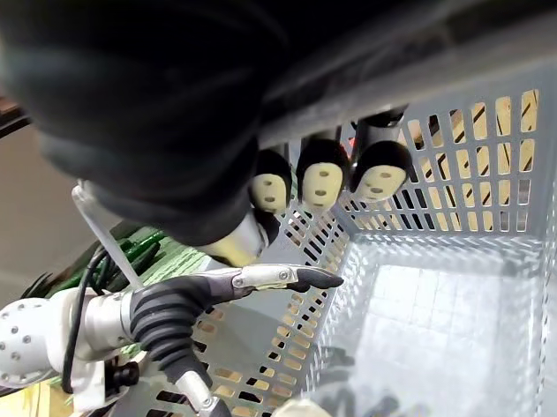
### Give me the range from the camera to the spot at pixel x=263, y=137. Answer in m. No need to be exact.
about 0.07 meters

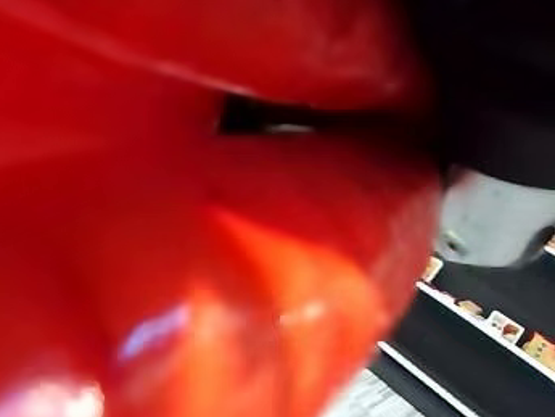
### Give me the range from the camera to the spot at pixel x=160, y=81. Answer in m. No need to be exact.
about 0.09 meters

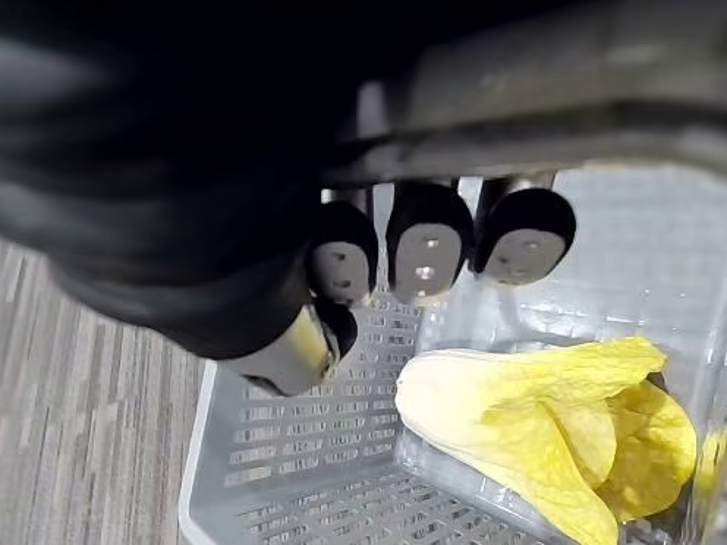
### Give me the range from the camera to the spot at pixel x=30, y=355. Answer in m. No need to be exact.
about 1.05 meters

